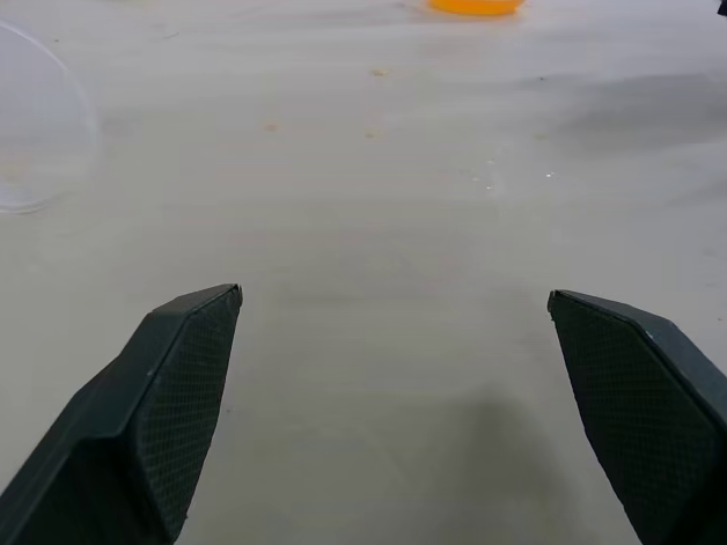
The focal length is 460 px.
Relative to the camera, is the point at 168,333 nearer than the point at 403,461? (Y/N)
Y
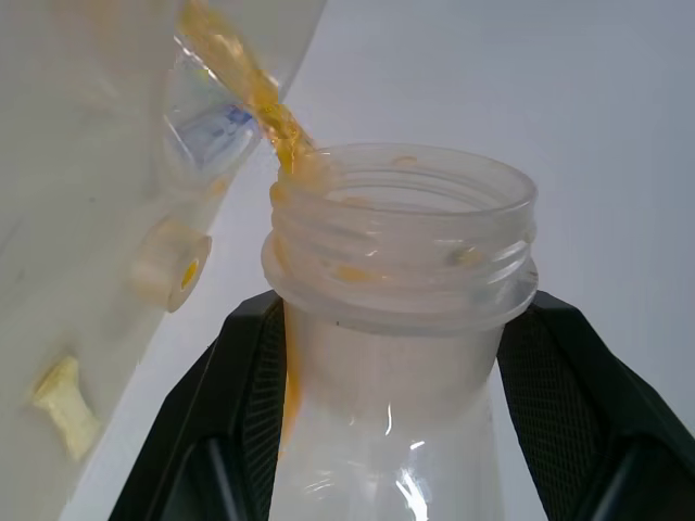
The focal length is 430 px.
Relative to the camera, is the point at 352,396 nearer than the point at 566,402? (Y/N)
N
